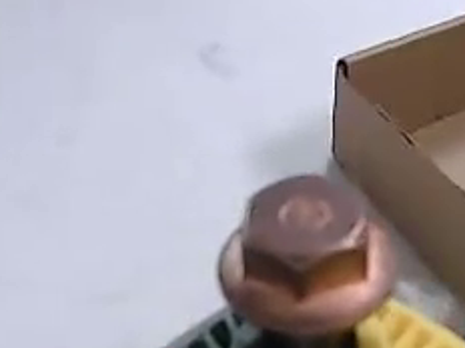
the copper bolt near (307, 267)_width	1.9 cm.
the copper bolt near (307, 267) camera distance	10.2 cm.
